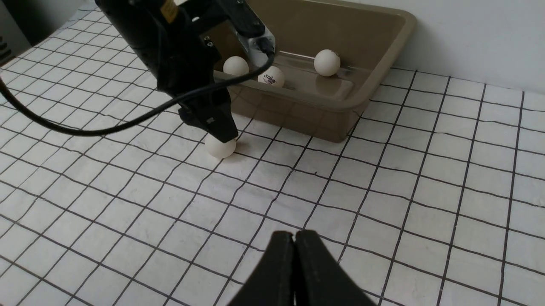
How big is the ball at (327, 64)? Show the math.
Physical size ≈ 4.1 cm
Edge pixels: (327, 49), (327, 76)
Size in the image = 76 - 49 = 27 px
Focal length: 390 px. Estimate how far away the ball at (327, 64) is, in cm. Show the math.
Distance = focal length × physical size / size in the image = 390 × 4.1 / 27 = 59.2 cm
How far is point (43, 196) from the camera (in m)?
0.518
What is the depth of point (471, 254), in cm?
38.5
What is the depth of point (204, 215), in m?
0.462
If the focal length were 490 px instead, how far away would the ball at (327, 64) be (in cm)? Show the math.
Distance = focal length × physical size / size in the image = 490 × 4.1 / 27 = 74.4 cm
